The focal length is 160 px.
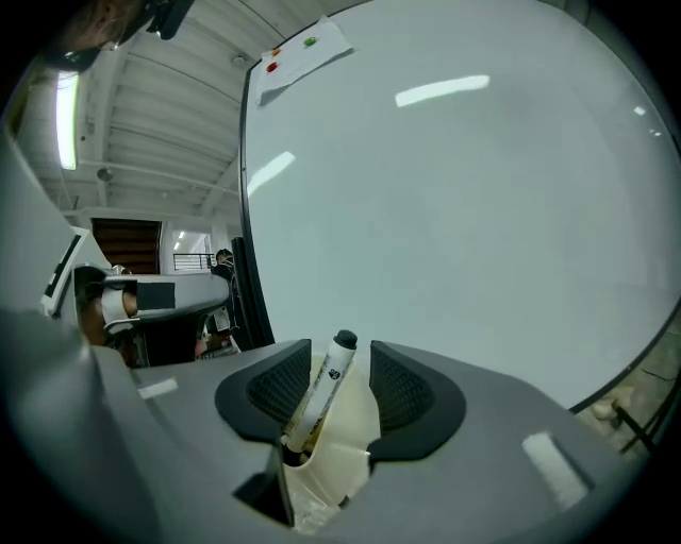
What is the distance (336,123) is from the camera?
136 mm

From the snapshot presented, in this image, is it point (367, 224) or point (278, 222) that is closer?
point (367, 224)

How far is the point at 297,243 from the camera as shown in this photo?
161 millimetres

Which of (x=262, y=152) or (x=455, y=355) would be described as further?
(x=262, y=152)

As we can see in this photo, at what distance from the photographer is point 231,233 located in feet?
9.14

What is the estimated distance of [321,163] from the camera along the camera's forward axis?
5.74 inches

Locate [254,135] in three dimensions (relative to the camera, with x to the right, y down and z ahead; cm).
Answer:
(-13.7, -21.1, 19.2)

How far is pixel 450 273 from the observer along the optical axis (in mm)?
104

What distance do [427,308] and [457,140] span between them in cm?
14.0

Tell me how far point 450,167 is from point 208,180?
278.0 cm

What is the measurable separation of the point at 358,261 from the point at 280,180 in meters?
0.14

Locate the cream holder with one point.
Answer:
(344, 453)

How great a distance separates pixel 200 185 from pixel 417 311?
281.8cm

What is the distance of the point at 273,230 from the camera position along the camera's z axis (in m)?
0.17

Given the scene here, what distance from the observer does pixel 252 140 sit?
0.635 ft

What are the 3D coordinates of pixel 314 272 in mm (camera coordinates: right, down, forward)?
(-26, 4, 153)

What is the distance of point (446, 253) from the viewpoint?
0.345ft

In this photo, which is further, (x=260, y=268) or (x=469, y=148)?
(x=260, y=268)
